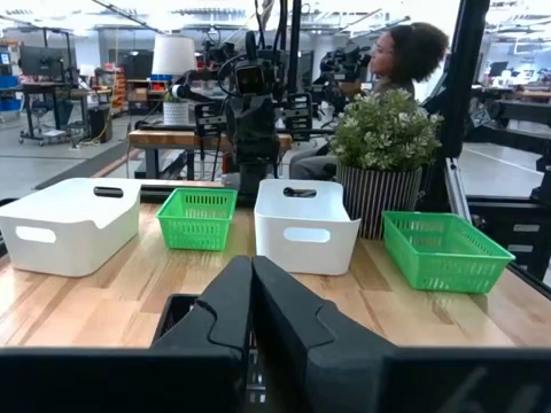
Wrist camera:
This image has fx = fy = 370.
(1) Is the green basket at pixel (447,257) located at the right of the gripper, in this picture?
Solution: yes
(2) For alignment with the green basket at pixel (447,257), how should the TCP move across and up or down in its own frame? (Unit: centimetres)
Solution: 26 cm to the right and 15 cm down
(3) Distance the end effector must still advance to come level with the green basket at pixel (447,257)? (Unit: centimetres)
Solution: 30 cm
